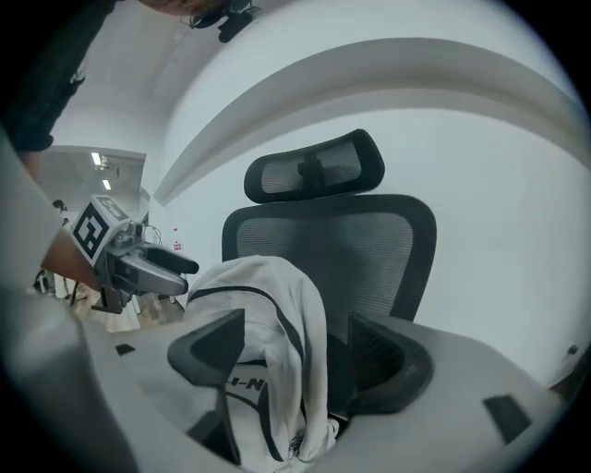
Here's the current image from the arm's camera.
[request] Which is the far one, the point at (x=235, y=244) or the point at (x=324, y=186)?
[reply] I'd go with the point at (x=235, y=244).
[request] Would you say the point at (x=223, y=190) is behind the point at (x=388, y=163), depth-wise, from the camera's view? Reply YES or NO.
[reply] YES
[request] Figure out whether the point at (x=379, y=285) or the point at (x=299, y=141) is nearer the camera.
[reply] It's the point at (x=379, y=285).
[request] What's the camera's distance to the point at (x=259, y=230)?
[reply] Approximately 38.5 centimeters.
